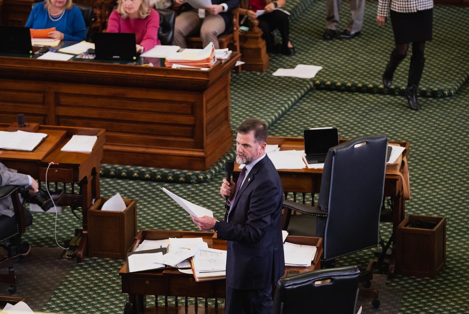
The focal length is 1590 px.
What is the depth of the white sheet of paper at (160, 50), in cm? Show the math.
Opposite edges: (140, 56), (180, 48)
Actual span ≈ 38.6 cm
Apparent span = √((180 − 140)² + (56 − 48)²) = 41 px
Distance = focal length × actual span / apparent span = 1590 × 38.6 / 41 = 1496.9 cm
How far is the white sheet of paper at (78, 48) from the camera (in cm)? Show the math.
Opposite edges: (58, 51), (94, 44)
Actual span ≈ 35.4 cm
Apparent span = √((94 − 58)² + (51 − 44)²) = 37 px
Distance = focal length × actual span / apparent span = 1590 × 35.4 / 37 = 1521.2 cm
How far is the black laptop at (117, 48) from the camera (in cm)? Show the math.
Opposite edges: (94, 46), (136, 47)
Actual span ≈ 37.5 cm
Apparent span = √((136 − 94)² + (47 − 46)²) = 42 px
Distance = focal length × actual span / apparent span = 1590 × 37.5 / 42 = 1419.6 cm
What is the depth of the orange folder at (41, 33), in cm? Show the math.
Opposite edges: (29, 31), (55, 30)
Actual span ≈ 25.2 cm
Apparent span = √((55 − 29)² + (31 − 30)²) = 26 px
Distance = focal length × actual span / apparent span = 1590 × 25.2 / 26 = 1541.1 cm
